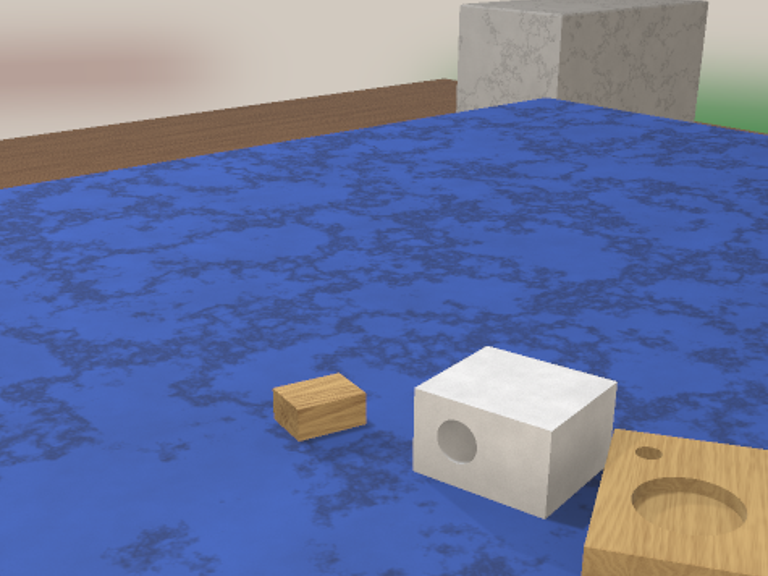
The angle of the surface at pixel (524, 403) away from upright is 90 degrees.
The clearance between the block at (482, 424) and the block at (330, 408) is 4.9 cm.
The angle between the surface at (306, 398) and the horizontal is 1 degree.
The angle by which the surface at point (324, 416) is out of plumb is 0 degrees.
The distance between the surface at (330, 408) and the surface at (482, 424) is 9.8 cm.
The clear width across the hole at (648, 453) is 1.2 cm.
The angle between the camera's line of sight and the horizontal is 20 degrees.
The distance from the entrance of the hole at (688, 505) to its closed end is 0.7 cm.
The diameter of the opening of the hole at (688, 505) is 4.6 cm.
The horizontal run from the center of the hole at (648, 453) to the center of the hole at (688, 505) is 4.4 cm.
